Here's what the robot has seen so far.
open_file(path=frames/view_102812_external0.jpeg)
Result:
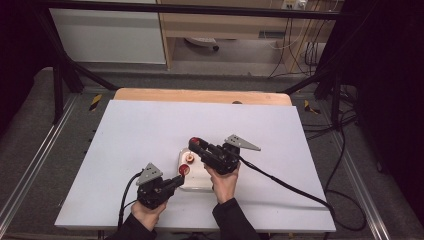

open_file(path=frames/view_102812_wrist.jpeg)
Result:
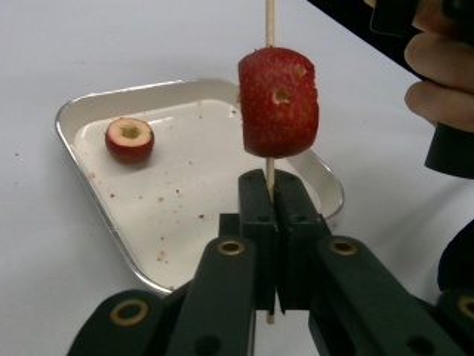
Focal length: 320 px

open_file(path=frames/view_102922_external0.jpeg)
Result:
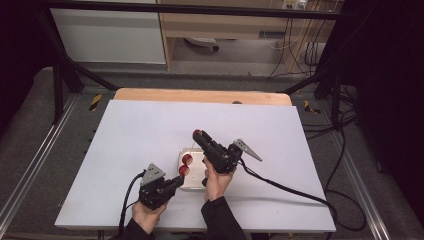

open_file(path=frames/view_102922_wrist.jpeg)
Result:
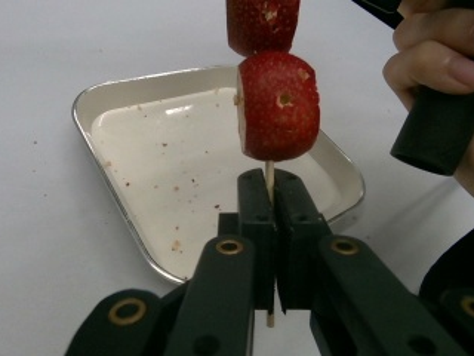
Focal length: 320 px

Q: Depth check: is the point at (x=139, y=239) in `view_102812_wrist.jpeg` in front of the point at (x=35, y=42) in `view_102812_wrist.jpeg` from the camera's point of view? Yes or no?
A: Yes
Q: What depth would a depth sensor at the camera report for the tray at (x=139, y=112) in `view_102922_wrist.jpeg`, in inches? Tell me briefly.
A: Estimated at 9 in.
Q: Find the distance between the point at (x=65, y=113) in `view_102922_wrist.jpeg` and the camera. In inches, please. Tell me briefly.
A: About 8 in.
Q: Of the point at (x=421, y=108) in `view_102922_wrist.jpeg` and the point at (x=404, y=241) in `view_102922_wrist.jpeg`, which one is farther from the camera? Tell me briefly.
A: My answer is the point at (x=404, y=241) in `view_102922_wrist.jpeg`.
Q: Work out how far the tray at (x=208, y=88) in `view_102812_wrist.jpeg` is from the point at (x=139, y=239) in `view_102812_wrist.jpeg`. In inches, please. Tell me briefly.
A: Straight line: 6 in.
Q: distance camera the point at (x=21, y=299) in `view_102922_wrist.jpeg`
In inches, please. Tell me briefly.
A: 5 in, roughly.
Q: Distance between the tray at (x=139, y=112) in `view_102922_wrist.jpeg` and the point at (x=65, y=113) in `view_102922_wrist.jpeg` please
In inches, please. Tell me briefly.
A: About 2 in apart.
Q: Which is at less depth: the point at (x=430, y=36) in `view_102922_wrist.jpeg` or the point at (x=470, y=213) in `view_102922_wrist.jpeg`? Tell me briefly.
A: The point at (x=430, y=36) in `view_102922_wrist.jpeg` is nearer.
